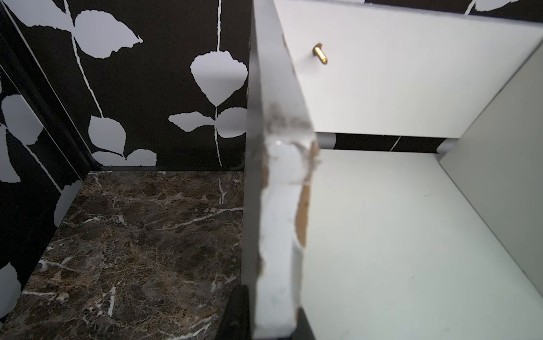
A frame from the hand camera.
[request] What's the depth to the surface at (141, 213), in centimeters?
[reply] 42.5 cm
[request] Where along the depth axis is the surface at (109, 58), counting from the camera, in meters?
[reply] 0.355 m
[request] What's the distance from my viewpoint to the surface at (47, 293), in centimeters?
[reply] 32.2 cm
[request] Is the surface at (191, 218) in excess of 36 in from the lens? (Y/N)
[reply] N
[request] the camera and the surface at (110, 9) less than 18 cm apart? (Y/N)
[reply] N
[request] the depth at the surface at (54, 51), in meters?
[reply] 0.338 m
